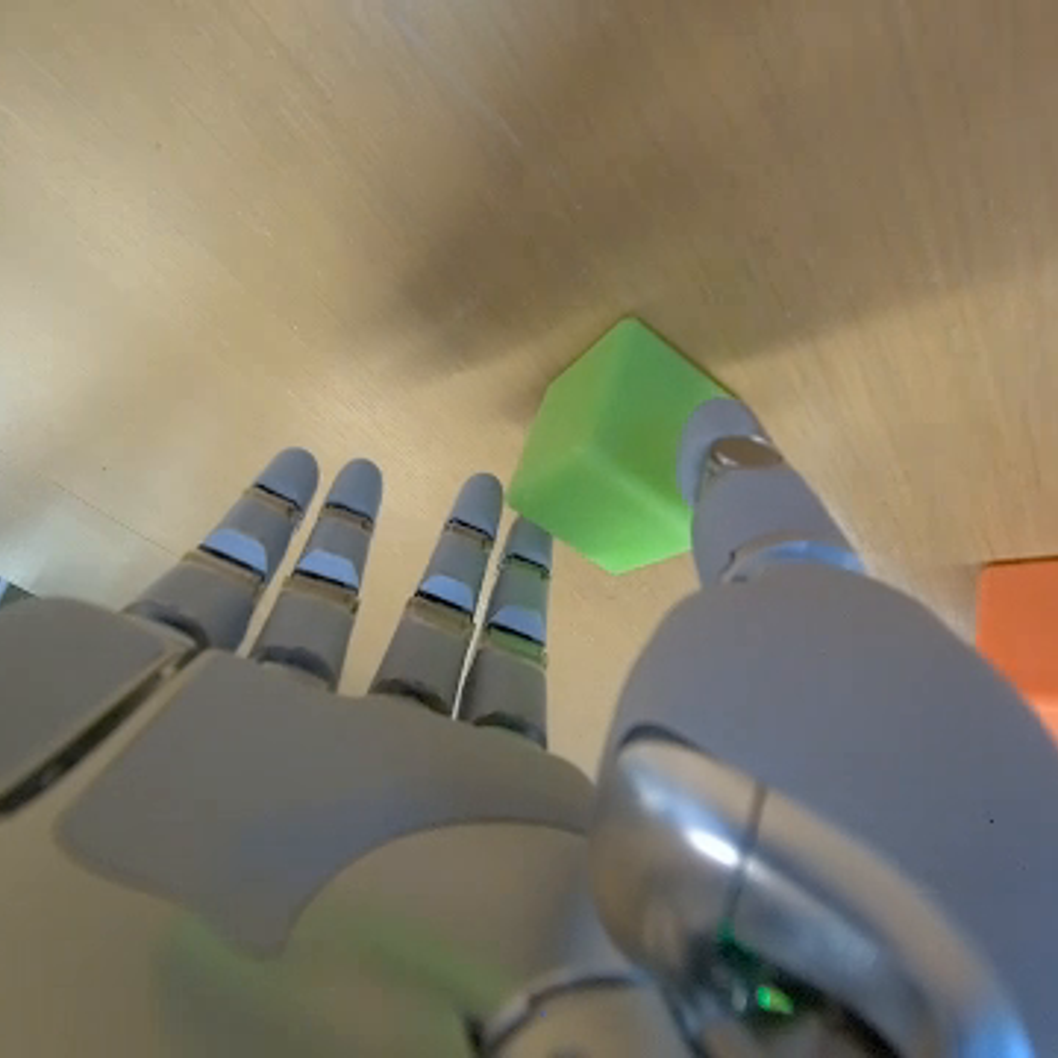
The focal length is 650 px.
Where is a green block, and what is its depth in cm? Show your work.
Pixel: (592, 483)
Edges: (582, 553), (669, 344)
Apparent size = √((669 − 582)² + (553 − 344)²) = 226 px
Physical size ≈ 5.4 cm
Distance = focal length × physical size ÷ apparent size = 650 × 5.4 ÷ 226 = 15.5 cm
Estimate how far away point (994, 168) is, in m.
0.116
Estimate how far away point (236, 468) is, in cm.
34.3
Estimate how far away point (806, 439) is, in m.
0.185
